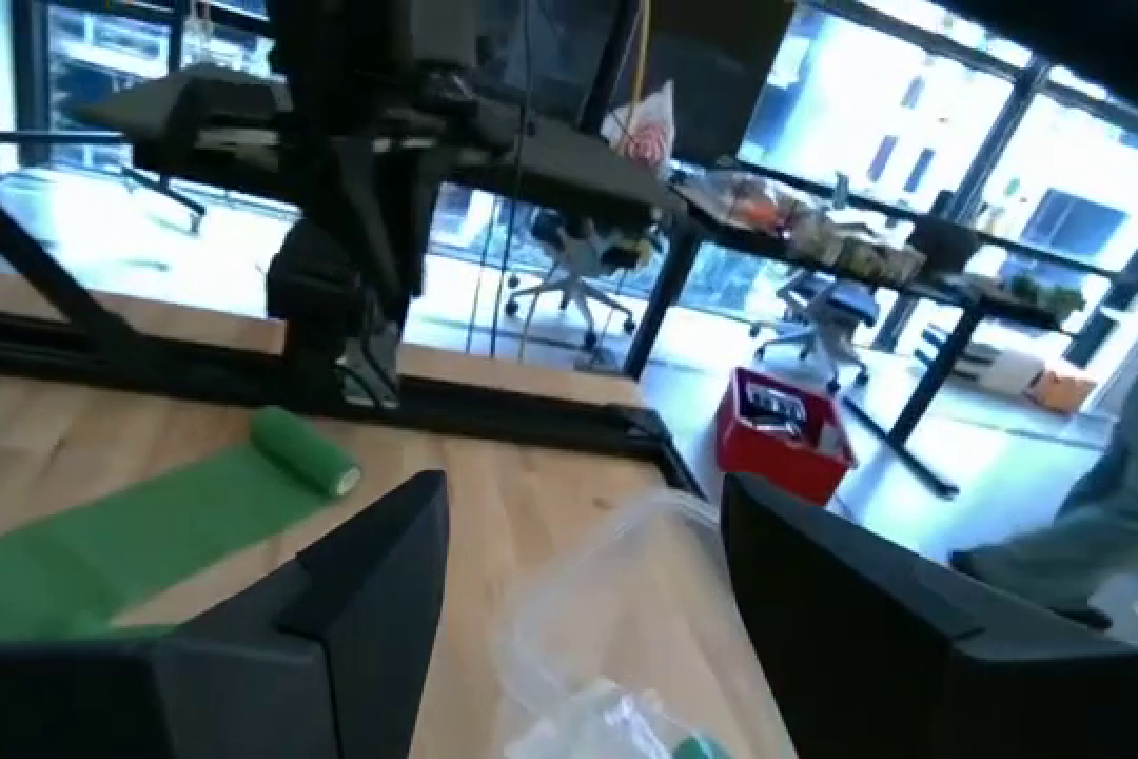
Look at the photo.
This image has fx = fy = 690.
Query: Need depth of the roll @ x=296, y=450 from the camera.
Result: About 55.4 centimetres from the camera.
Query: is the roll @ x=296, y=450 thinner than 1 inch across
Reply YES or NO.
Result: NO
